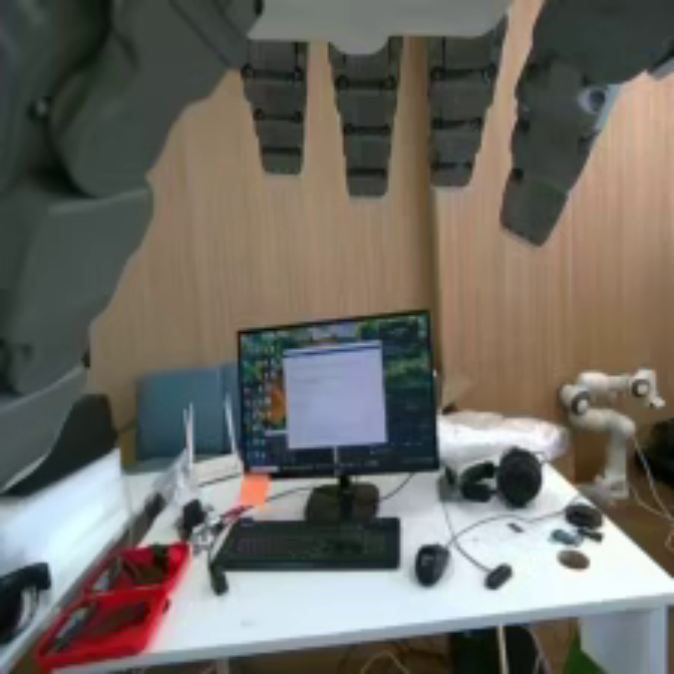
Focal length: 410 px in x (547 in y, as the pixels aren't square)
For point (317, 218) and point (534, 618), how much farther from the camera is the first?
Approx. 2.07 m
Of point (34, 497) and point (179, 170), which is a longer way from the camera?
Point (179, 170)
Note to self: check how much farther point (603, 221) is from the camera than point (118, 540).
Approx. 1.57 m
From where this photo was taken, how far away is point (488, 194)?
Approx. 2.60 m
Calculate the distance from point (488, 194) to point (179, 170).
Approx. 2.08 m
